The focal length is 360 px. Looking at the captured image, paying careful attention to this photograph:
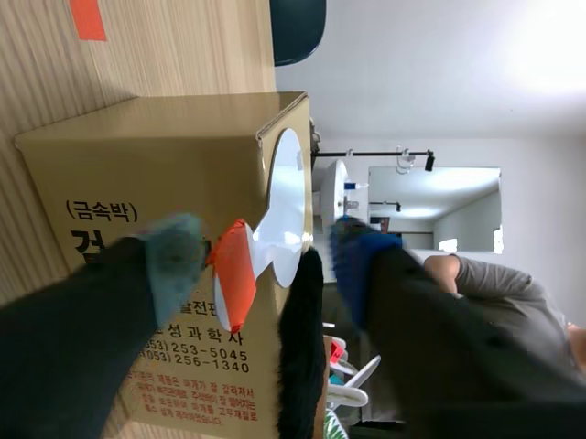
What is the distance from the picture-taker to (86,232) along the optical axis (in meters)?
0.152

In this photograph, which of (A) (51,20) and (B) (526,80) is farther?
(B) (526,80)

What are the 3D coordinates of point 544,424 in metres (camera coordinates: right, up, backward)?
(0.028, -0.024, -0.040)

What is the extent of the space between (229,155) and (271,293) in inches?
2.34

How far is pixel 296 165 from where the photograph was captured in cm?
16.1

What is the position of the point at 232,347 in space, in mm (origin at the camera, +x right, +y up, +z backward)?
(-31, -60, -166)

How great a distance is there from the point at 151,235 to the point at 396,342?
0.057 meters

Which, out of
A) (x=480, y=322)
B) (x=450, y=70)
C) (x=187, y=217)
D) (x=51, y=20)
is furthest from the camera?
(x=450, y=70)

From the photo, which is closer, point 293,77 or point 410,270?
point 410,270

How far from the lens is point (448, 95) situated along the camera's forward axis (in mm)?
1940

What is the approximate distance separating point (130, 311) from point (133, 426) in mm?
202

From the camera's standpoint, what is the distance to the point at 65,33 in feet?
0.536

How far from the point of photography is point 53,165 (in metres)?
0.140

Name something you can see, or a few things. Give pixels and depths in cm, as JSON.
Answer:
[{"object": "cardboard box", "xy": [137, 164], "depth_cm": 13.1}]

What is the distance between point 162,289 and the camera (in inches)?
3.14

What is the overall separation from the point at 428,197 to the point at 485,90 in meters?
1.175

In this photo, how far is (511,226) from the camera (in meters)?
2.387

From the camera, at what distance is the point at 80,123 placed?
15.4 cm
